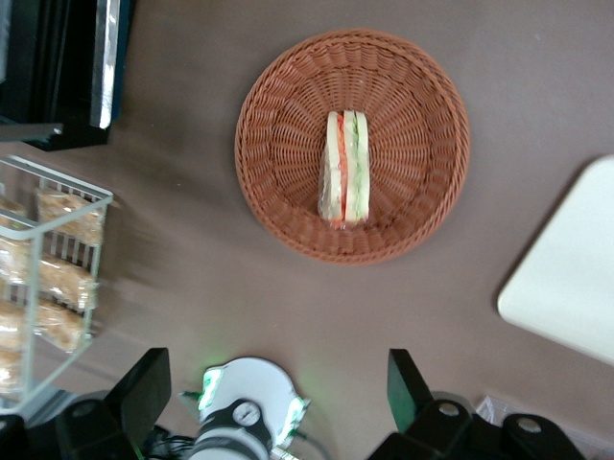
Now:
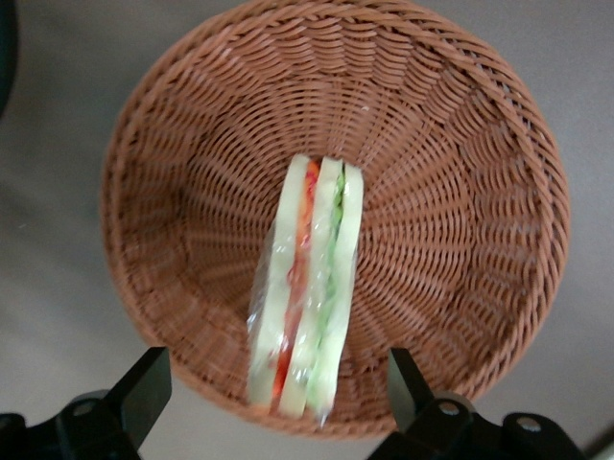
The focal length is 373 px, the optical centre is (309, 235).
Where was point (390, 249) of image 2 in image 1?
[386, 153]
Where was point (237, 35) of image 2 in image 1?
[295, 59]
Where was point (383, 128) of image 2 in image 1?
[372, 90]
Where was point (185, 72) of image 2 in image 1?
[272, 81]
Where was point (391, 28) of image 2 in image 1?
[367, 43]
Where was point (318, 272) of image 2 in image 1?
[352, 162]
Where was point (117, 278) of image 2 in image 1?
[248, 193]
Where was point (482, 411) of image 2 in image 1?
[456, 243]
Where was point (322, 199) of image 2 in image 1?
[347, 130]
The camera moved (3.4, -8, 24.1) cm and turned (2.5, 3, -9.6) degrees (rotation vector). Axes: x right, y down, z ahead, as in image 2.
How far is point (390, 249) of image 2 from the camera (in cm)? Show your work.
Match in image 1: (386, 153)
Lens distortion: small
Without the rotation = (386, 153) rotated by (-2.5, -3, 9.6) degrees = (376, 183)
Parallax in y = 183 − 249 = -66 px
Pixels from centre = 183 − 235 = -52 px
Depth = (focal length × move down − pixels from centre × move ahead) ÷ parallax = (373 × (-8) − (-52) × 24.1) ÷ (-66) = (-2984 − (-1253.2)) ÷ (-66) = -1730.8 ÷ (-66) = 26.2 cm
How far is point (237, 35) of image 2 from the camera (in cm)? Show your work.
Match in image 1: (295, 59)
Lens distortion: small
Without the rotation = (295, 59) rotated by (-2.5, -3, 9.6) degrees = (304, 77)
Parallax in x = 304 − 237 = 67 px
Pixels from centre = 304 − 309 = -5 px
Depth = (focal length × move right − pixels from centre × move ahead) ÷ parallax = (373 × 3.4 − (-5) × 24.1) ÷ 67 = (1268.2 − (-120.5)) ÷ 67 = 1388.7 ÷ 67 = 20.7 cm
